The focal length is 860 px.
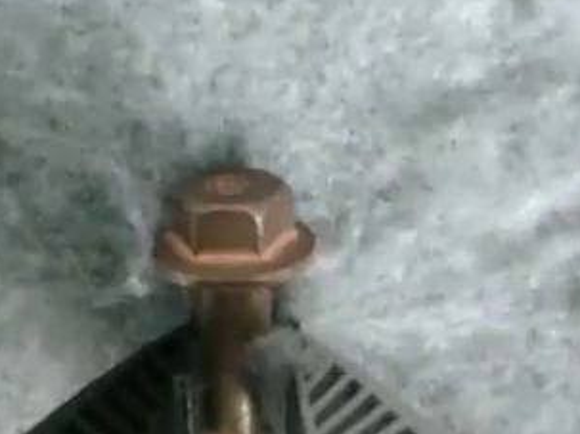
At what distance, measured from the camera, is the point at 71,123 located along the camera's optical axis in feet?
0.346

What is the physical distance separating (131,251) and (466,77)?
47 millimetres

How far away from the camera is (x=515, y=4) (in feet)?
0.332

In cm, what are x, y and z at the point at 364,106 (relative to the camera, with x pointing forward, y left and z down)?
(10.5, -0.9, -1.3)

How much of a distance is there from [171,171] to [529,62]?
0.045 metres

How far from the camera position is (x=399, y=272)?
4.42 inches

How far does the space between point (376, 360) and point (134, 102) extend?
47 mm

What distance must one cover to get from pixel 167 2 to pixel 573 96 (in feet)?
0.162

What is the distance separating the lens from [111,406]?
106 mm

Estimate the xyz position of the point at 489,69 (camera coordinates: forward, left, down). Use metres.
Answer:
(0.104, -0.024, -0.018)

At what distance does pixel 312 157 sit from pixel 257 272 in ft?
0.053

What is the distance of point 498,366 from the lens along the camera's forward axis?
0.117m

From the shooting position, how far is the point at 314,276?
0.368ft

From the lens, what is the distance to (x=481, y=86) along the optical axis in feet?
0.342

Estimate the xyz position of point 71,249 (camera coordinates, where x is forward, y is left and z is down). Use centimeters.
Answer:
(11.1, 2.8, 0.4)

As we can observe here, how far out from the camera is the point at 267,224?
0.102 metres

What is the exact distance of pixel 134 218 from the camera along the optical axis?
110 millimetres

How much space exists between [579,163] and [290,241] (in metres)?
0.037
